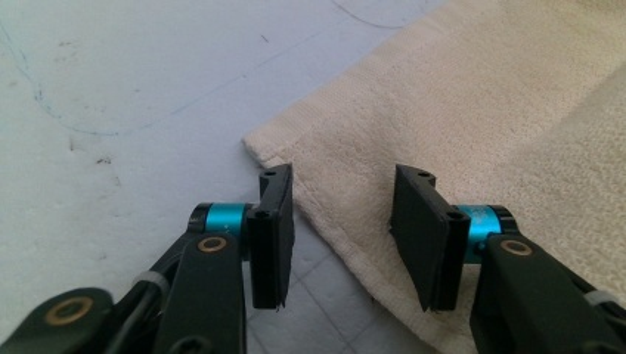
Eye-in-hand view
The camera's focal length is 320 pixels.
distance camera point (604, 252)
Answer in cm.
8.9 cm
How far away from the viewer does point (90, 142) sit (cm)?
11.9 cm
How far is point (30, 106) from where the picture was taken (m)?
0.124 m
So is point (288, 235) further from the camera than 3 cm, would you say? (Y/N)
Y
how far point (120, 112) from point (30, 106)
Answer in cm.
3.5 cm
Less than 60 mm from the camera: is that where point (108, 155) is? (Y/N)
N
